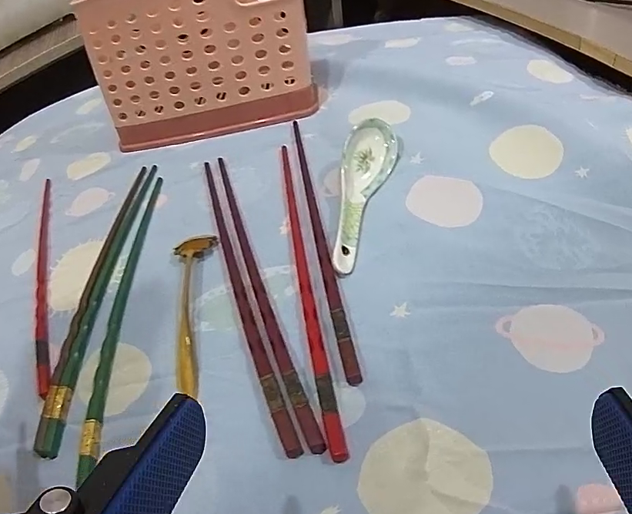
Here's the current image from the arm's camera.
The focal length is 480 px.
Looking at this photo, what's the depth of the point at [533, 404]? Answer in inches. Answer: Looking through the camera, the point at [533, 404] is about 7.2 inches away.
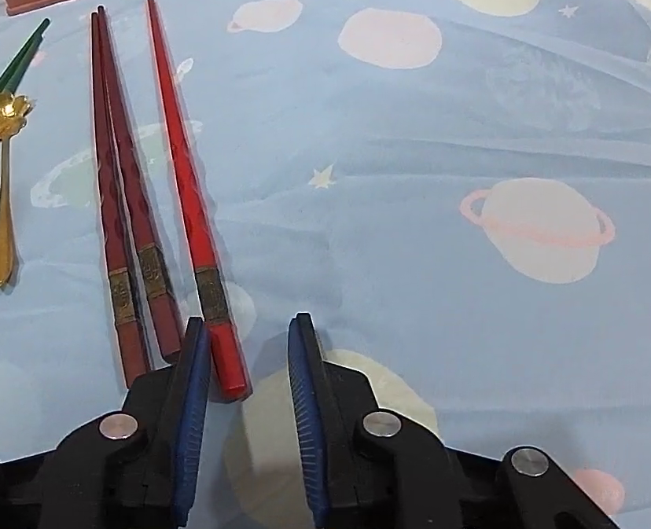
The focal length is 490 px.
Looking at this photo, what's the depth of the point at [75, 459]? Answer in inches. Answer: Looking through the camera, the point at [75, 459] is about 2.6 inches away.
